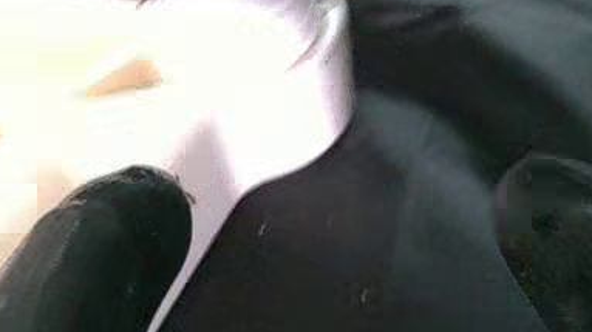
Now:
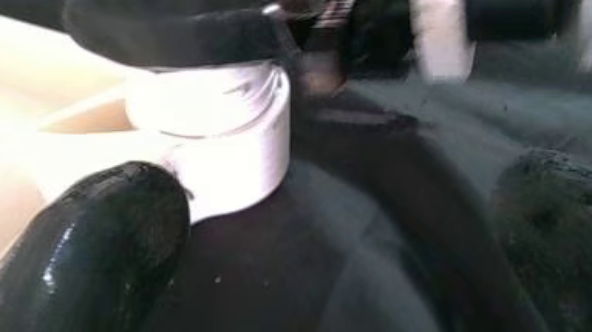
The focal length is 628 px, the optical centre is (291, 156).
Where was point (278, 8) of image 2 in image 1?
out of view
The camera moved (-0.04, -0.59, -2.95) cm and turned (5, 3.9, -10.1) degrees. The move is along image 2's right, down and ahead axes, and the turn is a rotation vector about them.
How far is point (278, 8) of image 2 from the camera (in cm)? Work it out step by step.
Match in image 1: out of view, so can't triangulate
Depth ≈ 13.4 cm
